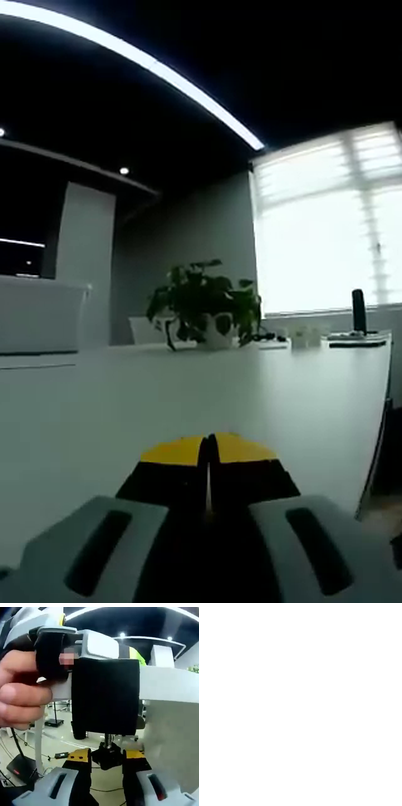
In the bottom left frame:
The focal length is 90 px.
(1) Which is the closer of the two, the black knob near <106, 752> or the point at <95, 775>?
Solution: black knob near <106, 752>
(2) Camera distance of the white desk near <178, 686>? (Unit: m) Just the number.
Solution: 0.042
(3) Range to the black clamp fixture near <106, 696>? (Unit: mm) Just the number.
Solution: 60
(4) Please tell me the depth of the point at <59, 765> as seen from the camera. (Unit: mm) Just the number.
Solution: 727
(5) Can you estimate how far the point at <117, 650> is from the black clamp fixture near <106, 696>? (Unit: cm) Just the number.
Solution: 4.4
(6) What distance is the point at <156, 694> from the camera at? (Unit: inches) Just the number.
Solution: 1.9
